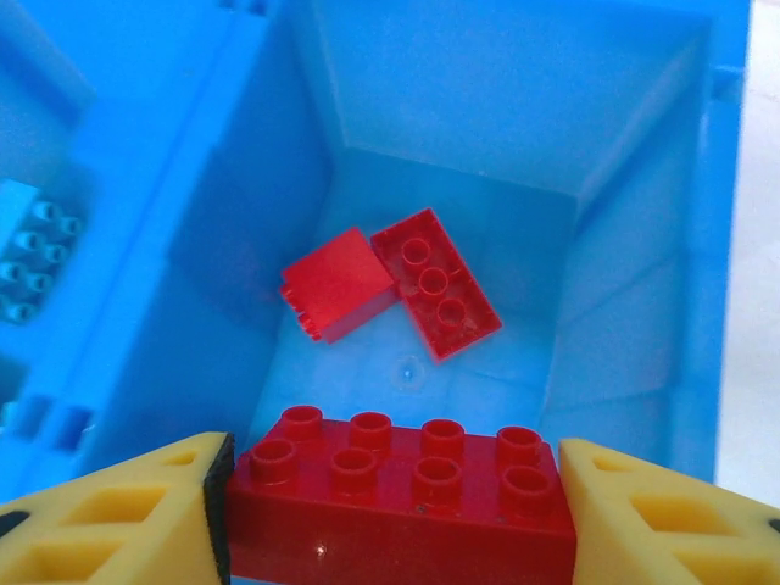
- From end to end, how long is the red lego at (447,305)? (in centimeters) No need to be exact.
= 6
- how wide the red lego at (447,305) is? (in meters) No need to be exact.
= 0.03
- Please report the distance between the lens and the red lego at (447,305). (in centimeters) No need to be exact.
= 21
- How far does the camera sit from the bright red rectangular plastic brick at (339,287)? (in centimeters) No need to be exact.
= 20
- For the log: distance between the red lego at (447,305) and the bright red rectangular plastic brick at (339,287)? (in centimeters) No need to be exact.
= 5
